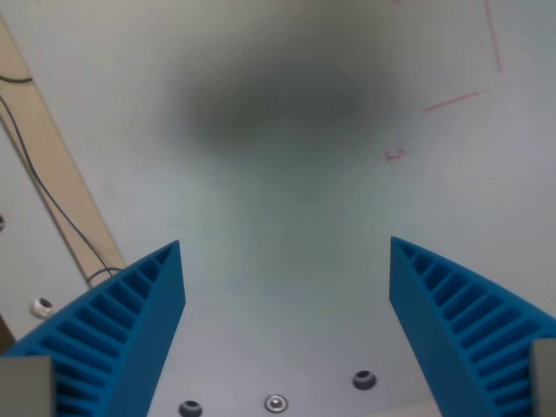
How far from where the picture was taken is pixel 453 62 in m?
0.311

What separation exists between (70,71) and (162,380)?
0.224m

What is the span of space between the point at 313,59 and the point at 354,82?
0.028 meters

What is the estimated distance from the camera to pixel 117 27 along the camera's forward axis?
0.304m

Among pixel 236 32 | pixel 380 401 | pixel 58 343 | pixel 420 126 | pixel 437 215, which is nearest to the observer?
pixel 58 343

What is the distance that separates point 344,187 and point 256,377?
0.523ft

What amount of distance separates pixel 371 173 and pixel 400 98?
0.049 m

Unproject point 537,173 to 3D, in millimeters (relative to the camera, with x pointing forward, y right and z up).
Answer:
(336, 163, 30)

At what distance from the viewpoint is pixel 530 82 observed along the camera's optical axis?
1.035ft

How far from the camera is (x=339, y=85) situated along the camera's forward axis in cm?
31.6

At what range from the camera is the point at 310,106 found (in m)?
0.320

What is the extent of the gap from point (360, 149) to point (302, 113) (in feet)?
0.142

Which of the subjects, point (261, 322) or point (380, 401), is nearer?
point (261, 322)

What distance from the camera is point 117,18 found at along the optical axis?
0.302m

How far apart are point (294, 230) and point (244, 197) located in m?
0.040

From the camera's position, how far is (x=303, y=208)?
34.4cm

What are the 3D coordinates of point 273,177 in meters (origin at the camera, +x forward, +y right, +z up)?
(0.336, -0.004, 0.027)

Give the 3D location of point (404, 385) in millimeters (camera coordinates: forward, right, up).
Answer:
(397, 94, -123)

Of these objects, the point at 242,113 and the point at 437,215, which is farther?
the point at 437,215

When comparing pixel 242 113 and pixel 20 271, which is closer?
pixel 242 113

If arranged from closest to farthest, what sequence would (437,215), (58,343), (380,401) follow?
1. (58,343)
2. (437,215)
3. (380,401)

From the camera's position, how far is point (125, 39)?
1.005ft

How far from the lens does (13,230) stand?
352 millimetres
